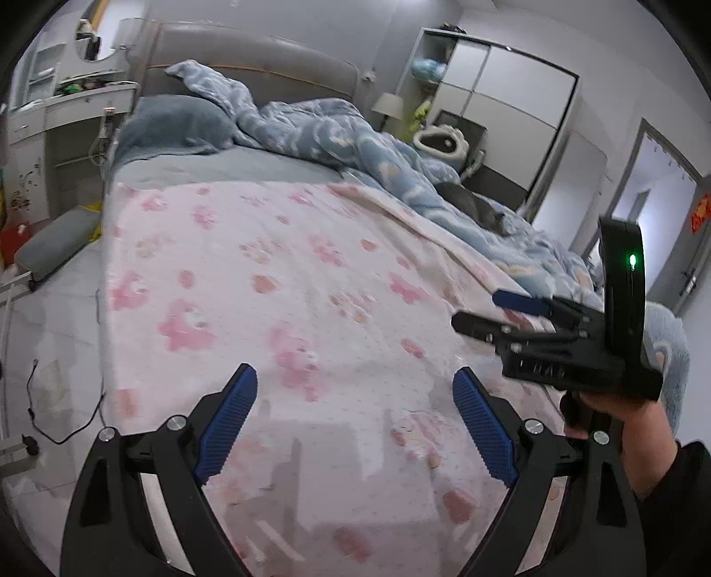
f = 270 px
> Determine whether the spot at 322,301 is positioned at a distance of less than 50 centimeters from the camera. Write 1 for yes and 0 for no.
1
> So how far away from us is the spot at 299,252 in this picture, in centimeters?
35.7
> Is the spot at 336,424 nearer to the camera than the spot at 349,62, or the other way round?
spot at 336,424
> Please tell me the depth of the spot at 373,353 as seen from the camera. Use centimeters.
26.0
